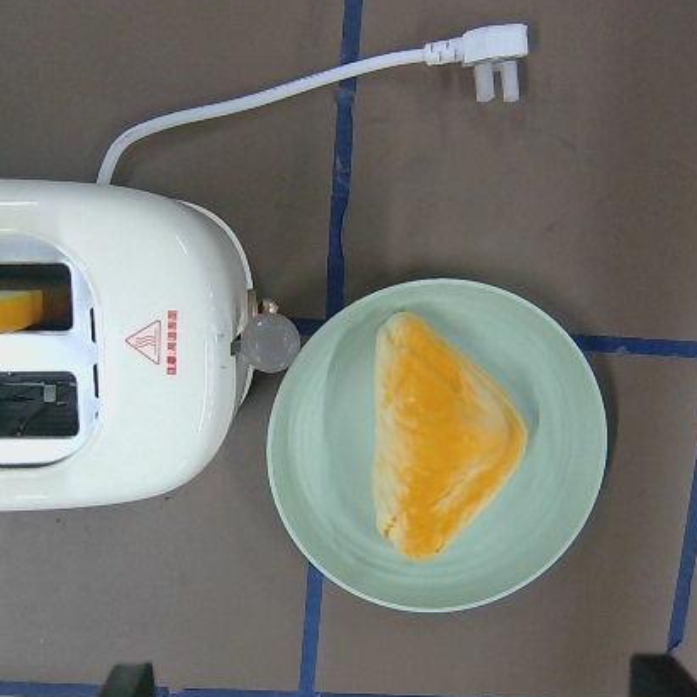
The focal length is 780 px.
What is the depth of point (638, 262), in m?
0.47
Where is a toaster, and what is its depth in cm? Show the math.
Position in the image: (105, 404)
Endpoints: (20, 182), (20, 509)
Size in pixels = 509 − 182 = 327 px
Real size ≈ 12.8 cm
Depth = focal length × real size ÷ size in pixels = 780 × 12.8 ÷ 327 = 30.5 cm
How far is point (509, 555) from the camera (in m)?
0.48
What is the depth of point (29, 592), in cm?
48.0
